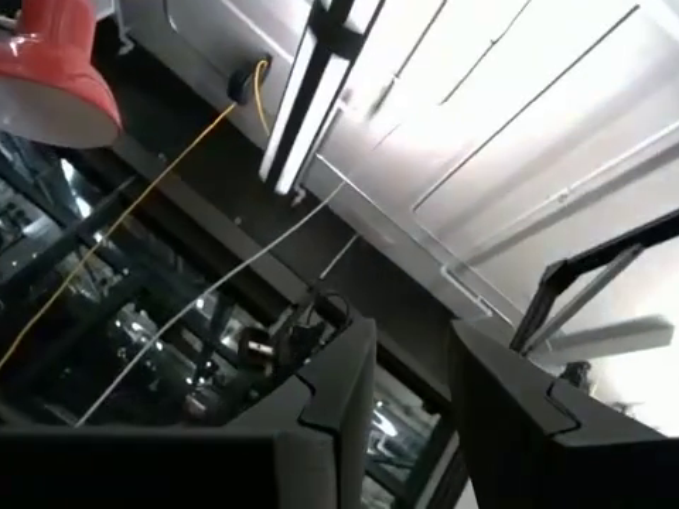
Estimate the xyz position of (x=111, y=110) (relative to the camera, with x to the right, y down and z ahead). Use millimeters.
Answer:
(-202, -128, 419)

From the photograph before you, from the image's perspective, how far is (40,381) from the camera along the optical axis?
1.118m

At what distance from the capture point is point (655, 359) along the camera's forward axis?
2339 mm

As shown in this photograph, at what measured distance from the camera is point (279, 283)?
10.306 feet

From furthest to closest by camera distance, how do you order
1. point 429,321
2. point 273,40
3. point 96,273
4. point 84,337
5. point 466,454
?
point 429,321, point 96,273, point 273,40, point 84,337, point 466,454

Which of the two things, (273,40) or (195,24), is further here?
(195,24)

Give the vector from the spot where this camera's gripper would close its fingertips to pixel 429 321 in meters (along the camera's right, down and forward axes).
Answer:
(0.675, 0.495, 3.363)

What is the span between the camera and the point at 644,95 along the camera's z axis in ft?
5.047

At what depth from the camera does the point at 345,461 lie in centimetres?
6.5

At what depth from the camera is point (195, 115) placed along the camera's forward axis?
3.077 metres

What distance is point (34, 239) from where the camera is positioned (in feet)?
9.205

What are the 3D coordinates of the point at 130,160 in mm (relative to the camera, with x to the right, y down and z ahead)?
(-1288, -582, 2913)

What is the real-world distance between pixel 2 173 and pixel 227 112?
139.0cm

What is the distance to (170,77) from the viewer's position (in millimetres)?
3049

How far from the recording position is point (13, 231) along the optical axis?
2835 millimetres

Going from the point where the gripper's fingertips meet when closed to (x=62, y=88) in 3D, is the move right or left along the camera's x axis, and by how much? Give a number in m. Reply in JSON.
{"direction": "left", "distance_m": 0.241}

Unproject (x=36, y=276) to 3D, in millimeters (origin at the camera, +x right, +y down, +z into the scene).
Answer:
(-1745, 128, 2725)

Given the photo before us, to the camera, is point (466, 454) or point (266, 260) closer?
point (466, 454)

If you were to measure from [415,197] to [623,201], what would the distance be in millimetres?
1101

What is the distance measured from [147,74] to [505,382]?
3.399 m

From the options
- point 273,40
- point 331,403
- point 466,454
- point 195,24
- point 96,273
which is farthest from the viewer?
point 96,273

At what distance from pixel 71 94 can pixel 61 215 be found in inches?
116.15

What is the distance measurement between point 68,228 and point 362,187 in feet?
5.890

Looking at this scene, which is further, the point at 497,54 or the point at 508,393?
the point at 497,54

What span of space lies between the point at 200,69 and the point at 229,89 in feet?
0.776

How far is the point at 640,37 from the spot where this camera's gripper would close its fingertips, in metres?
1.741

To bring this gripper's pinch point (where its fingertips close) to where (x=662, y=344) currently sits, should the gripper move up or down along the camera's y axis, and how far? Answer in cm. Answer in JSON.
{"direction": "down", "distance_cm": 42.9}
